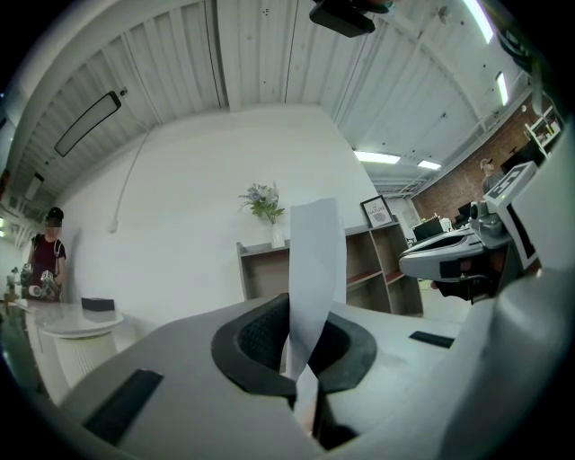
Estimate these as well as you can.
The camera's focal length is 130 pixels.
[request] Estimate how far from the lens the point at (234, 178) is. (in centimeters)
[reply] Somewhere near 83 cm.
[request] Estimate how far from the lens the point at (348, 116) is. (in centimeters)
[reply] Somewhere near 166 cm.
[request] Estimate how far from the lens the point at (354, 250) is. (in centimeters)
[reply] Somewhere near 76 cm.
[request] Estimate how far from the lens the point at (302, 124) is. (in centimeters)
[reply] Somewhere near 115 cm.
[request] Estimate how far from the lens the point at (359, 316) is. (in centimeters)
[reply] Somewhere near 7 cm.
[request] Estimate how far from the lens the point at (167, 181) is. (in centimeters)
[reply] Somewhere near 77 cm.
